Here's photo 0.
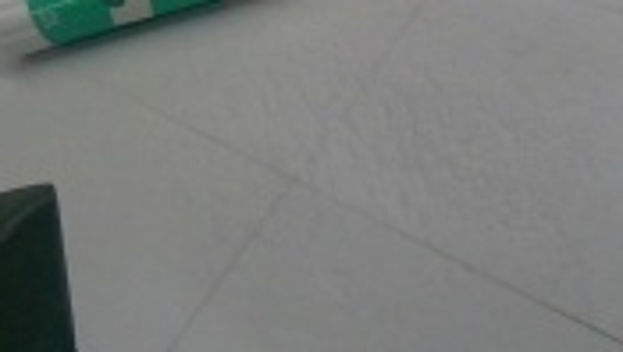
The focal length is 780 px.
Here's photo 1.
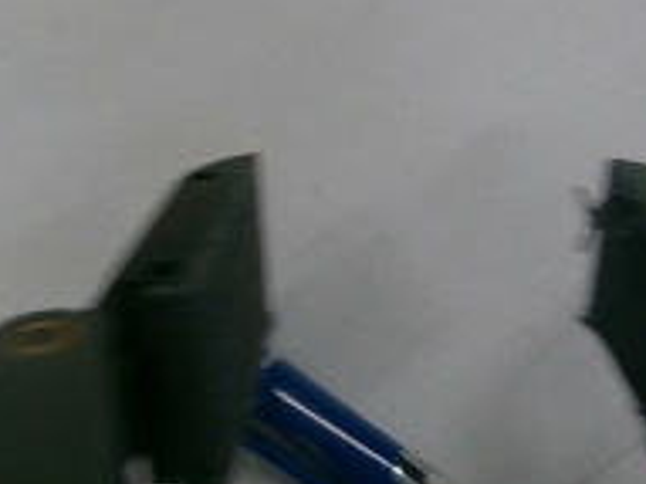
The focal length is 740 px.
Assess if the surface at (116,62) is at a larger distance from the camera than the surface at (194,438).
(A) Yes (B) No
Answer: (A)
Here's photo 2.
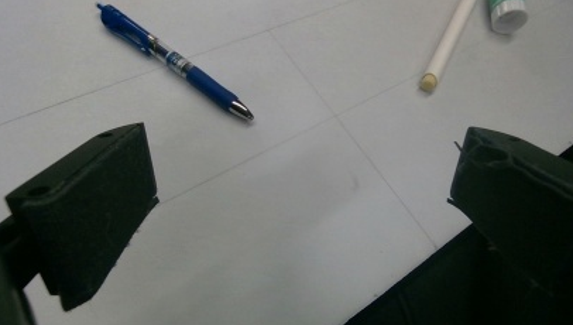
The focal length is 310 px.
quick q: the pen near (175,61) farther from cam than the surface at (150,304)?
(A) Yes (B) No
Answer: (A)
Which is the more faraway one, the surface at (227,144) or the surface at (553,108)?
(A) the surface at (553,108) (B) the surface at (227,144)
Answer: (A)
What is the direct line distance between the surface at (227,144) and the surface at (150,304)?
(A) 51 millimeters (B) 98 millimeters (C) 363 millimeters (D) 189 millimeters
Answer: (B)
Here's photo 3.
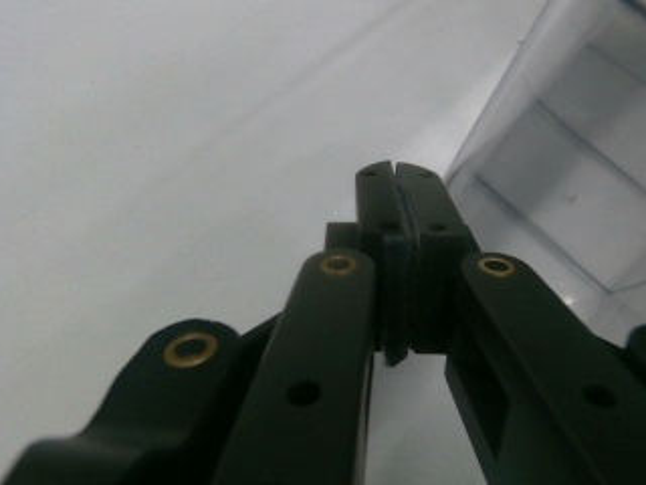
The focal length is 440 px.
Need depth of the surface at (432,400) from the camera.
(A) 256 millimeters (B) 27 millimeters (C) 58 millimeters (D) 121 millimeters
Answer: (D)
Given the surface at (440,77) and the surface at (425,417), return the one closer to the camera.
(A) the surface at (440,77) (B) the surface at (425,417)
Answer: (B)
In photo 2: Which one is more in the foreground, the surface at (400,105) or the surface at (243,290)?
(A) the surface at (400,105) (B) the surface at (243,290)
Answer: (B)
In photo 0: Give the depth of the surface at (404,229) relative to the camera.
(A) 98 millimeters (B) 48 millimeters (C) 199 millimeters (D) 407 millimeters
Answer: (C)
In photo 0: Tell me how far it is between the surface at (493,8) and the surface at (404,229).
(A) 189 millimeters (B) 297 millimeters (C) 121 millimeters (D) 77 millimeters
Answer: (D)
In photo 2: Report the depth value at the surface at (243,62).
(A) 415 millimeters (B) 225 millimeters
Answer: (B)
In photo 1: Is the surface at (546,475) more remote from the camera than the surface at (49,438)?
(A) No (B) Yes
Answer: (B)
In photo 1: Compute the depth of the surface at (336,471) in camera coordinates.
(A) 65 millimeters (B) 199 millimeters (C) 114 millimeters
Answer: (C)
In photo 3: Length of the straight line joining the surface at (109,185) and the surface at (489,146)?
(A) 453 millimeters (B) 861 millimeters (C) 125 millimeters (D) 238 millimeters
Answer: (C)
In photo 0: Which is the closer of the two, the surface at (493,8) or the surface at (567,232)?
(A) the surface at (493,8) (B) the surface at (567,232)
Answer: (B)
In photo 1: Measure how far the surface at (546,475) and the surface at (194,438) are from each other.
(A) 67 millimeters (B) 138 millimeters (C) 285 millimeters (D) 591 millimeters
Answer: (A)
